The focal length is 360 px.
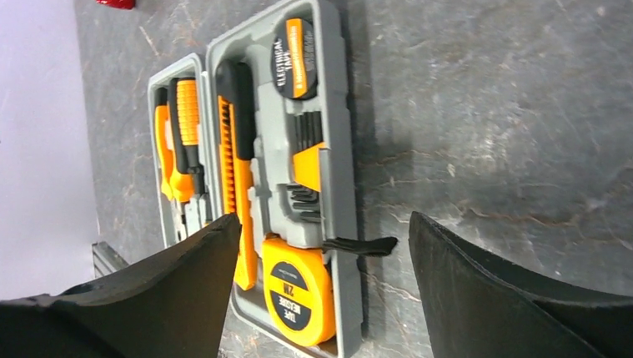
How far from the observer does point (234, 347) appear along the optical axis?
33.3 centimetres

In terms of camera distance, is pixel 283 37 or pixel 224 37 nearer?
pixel 283 37

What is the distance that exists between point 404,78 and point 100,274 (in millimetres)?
787

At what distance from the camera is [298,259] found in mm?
202

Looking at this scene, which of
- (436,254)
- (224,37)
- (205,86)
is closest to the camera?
(436,254)

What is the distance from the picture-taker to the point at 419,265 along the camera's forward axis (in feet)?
0.43

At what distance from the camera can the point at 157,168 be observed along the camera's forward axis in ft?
1.24

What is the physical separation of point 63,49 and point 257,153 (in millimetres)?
685

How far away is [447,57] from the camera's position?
0.15 m

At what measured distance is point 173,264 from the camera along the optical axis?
0.09 m

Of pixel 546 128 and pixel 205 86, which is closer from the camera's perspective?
pixel 546 128

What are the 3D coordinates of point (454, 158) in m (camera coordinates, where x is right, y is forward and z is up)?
(0.060, 0.155, 0.009)

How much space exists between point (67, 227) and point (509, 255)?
2.762ft

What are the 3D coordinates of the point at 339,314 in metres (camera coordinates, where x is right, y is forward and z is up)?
(0.012, 0.184, -0.069)

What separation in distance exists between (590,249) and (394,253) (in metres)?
0.08

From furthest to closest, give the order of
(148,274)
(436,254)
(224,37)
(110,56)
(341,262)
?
(110,56) > (224,37) > (341,262) > (436,254) > (148,274)

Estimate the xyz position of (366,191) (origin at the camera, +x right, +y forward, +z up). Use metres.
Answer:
(0.027, 0.194, -0.007)

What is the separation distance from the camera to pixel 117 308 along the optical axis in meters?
0.06

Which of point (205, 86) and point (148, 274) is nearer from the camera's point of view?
point (148, 274)

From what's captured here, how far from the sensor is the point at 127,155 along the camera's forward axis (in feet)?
1.70

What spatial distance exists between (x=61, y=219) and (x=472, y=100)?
83.4 centimetres

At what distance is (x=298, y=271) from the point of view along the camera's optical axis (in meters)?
0.20
